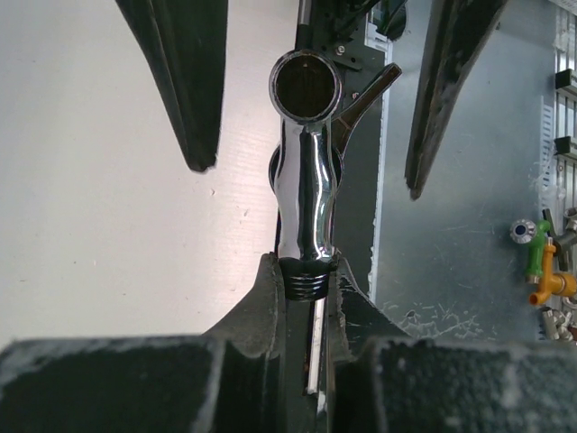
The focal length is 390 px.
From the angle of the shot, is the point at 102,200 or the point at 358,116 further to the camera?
the point at 102,200

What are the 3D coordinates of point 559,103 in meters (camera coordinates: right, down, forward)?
(0.483, -0.202, 0.653)

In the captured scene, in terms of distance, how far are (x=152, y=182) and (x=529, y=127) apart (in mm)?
589

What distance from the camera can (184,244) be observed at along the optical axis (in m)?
0.362

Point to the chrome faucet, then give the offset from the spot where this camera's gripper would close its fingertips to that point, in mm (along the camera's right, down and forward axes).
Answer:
(305, 180), offset (-4, -29, -33)

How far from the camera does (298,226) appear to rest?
122mm

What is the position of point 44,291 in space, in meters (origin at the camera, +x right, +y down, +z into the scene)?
(-0.190, 0.059, 0.314)

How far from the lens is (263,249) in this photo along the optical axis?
1.301ft

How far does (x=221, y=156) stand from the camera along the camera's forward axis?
38.2cm

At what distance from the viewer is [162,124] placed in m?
0.359

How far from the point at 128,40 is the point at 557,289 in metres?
0.669

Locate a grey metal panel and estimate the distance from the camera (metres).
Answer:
[471, 225], 0.533 metres

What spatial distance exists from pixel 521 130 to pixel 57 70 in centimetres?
62.6

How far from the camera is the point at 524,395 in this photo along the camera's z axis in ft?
0.098

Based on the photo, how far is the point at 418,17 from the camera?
0.509m

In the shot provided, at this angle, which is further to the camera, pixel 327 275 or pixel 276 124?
pixel 276 124

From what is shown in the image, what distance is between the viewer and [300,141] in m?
0.110

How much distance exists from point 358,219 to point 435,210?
128 millimetres

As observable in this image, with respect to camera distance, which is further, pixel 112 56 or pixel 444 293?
pixel 444 293
